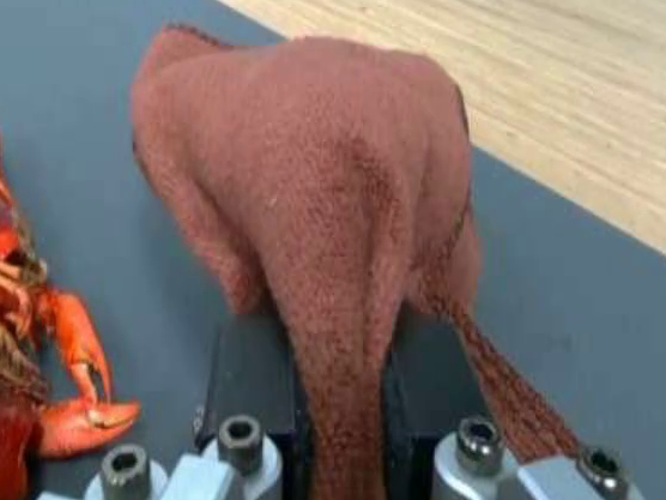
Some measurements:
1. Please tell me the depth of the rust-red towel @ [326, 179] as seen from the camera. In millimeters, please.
114 mm.
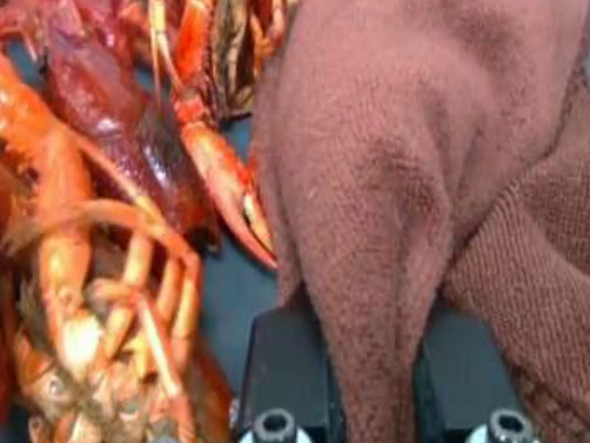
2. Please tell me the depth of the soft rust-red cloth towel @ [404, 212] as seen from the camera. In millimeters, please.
114 mm.
